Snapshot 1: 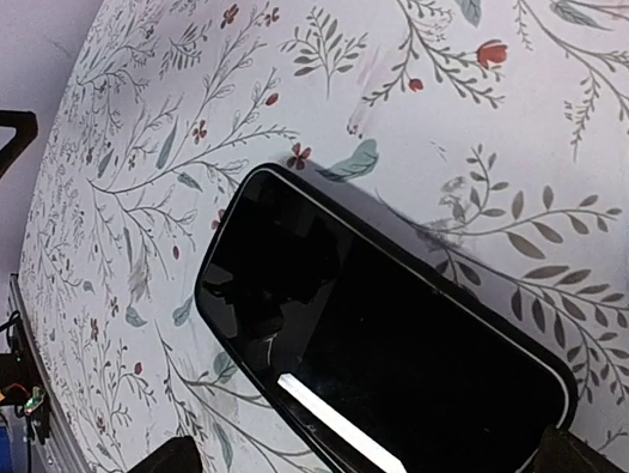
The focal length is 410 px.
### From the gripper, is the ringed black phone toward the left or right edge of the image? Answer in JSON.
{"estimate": "right"}

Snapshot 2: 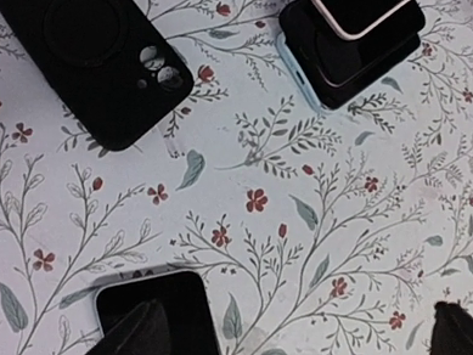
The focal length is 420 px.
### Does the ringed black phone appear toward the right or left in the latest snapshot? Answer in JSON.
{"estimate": "left"}

